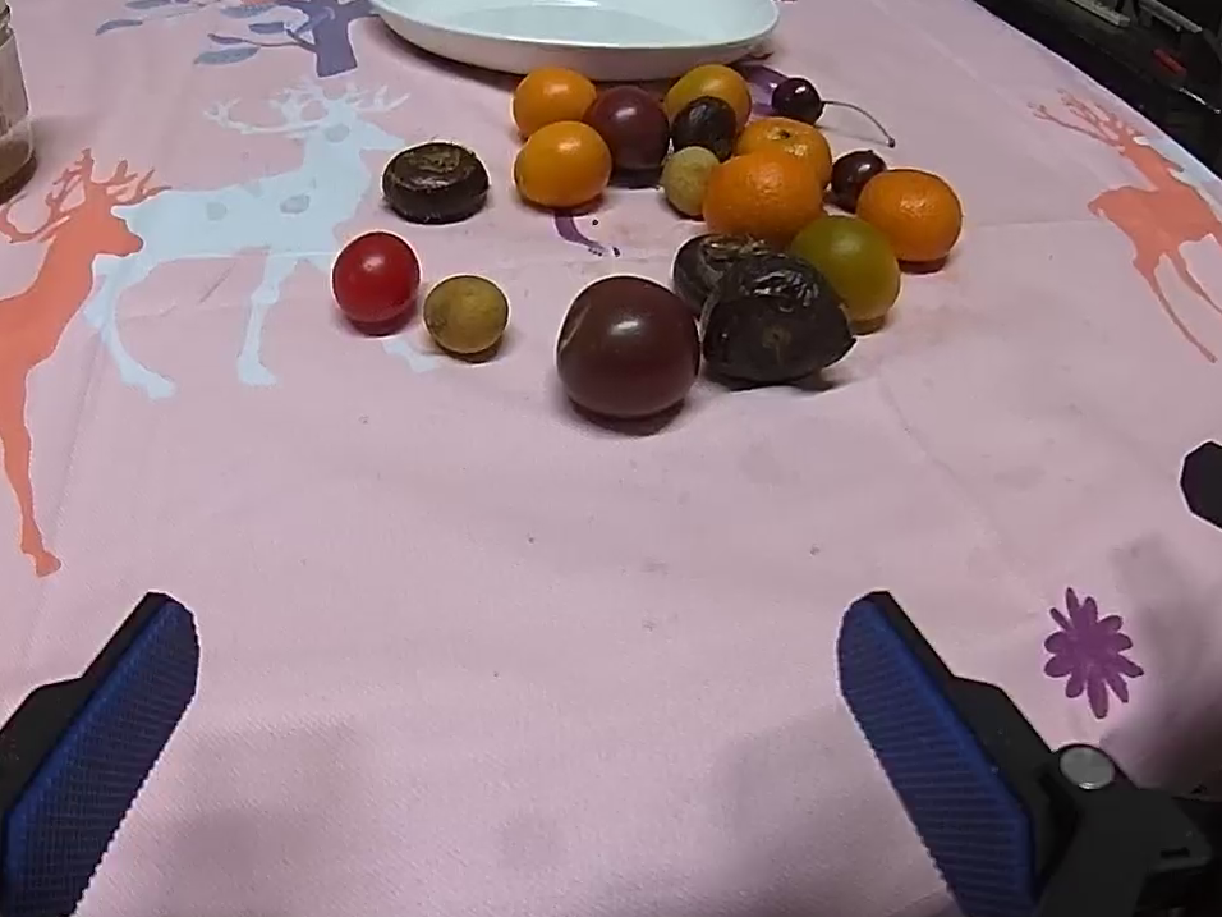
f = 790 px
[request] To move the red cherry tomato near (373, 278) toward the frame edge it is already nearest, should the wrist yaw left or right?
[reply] right
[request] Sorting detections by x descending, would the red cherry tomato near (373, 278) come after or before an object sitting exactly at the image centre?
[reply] after
